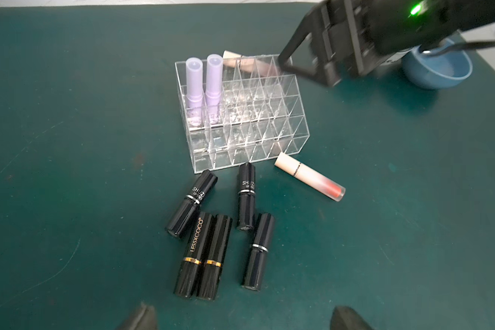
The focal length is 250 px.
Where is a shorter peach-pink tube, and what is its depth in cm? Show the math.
Location: (308, 175)
Edges: (277, 158), (343, 196)
Apparent size = sqrt((343 - 277)^2 + (196 - 158)^2) = 76 px
True size: about 9.1 cm
Depth = focal length * true size / apparent size = 250 * 9.1 / 76 = 29.9 cm
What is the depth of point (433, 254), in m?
0.308
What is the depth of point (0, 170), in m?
0.266
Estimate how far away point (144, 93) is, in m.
0.343
